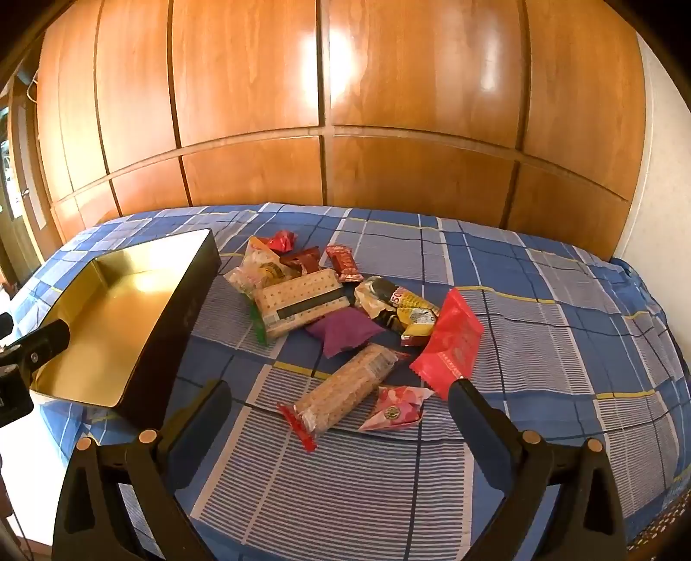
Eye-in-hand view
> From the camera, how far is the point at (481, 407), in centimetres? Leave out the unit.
7.7
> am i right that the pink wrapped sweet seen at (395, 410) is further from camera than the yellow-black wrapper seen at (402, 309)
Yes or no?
no
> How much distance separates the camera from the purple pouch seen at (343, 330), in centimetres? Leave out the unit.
22.4
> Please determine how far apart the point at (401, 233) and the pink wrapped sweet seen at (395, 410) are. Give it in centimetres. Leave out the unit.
32.2
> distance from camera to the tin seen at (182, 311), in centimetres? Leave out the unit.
22.9
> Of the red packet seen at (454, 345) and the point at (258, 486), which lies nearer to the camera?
point at (258, 486)
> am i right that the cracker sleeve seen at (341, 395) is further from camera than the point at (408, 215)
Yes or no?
no
